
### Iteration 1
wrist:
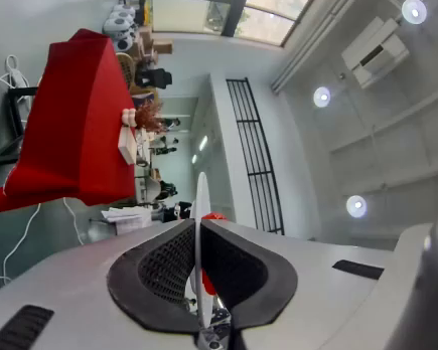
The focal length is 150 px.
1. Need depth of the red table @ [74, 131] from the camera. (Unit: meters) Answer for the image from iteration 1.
The camera depth at the red table @ [74, 131] is 0.33 meters.
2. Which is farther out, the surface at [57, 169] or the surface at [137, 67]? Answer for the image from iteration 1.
Of the surface at [57, 169] and the surface at [137, 67], the one with the larger depth is the surface at [137, 67].

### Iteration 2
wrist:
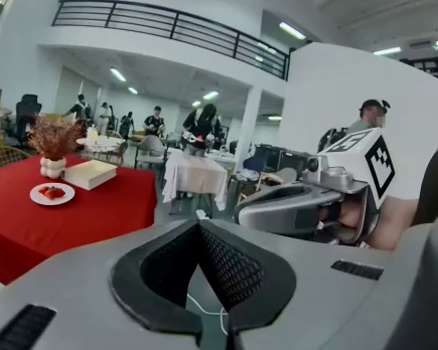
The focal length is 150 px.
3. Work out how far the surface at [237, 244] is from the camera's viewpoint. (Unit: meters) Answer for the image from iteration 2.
From where the picture was taken, the surface at [237, 244] is about 0.08 meters away.
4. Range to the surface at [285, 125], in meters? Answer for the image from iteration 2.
The depth of the surface at [285, 125] is 3.44 meters.
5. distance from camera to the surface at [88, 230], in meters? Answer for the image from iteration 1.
Along the camera's viewing axis, the surface at [88, 230] is 1.33 meters out.
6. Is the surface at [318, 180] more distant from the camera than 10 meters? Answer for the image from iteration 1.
no
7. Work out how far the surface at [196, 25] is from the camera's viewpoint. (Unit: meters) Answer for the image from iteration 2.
Along the camera's viewing axis, the surface at [196, 25] is 2.35 meters out.
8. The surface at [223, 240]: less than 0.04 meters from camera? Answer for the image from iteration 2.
no
